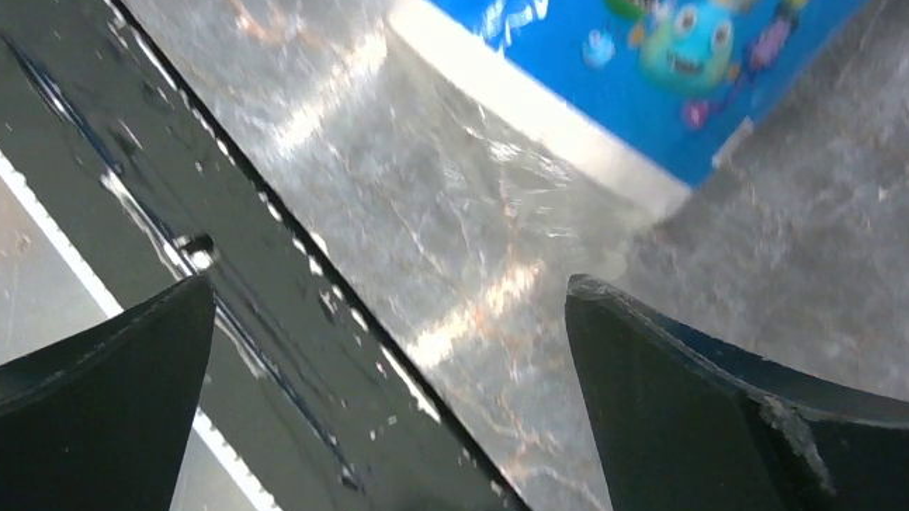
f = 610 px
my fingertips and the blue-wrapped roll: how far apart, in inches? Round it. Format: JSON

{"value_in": 3}

